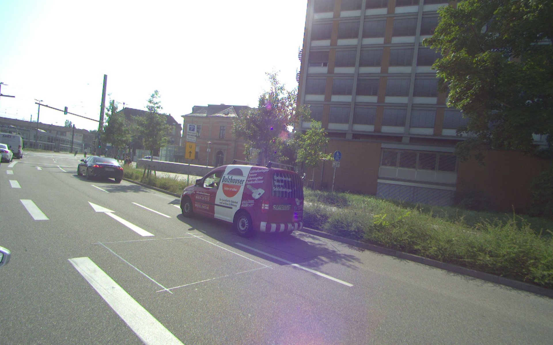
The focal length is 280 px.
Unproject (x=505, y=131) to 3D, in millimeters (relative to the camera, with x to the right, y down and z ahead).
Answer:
(8823, -1835, 11018)

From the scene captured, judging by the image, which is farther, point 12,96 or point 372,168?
point 12,96

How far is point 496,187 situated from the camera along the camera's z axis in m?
21.1

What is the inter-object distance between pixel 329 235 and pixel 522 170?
2045cm

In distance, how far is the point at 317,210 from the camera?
965 centimetres

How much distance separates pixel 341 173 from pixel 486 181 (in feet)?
35.4

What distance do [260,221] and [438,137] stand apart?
3361cm

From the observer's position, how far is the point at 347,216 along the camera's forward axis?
8644mm

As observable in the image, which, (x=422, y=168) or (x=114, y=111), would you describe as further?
(x=114, y=111)

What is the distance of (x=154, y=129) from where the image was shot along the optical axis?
65.8ft

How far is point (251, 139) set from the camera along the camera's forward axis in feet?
37.6

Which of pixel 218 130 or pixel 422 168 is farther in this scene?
pixel 218 130

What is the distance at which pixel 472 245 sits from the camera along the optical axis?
20.9ft

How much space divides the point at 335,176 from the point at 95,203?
1988 centimetres

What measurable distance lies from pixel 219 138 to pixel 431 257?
172 ft

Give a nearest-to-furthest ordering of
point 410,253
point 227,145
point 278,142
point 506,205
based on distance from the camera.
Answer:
point 410,253
point 278,142
point 506,205
point 227,145

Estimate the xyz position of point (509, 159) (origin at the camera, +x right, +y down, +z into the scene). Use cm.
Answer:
(1696, -143, 2085)

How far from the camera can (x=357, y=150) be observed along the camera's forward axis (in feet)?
81.7

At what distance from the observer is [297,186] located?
7030 millimetres

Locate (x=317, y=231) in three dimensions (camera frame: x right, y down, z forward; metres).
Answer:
(1.20, 1.48, 8.57)

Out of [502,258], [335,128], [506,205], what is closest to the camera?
[502,258]

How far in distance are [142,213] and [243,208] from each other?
11.6 feet

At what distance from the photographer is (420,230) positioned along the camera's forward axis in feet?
23.8
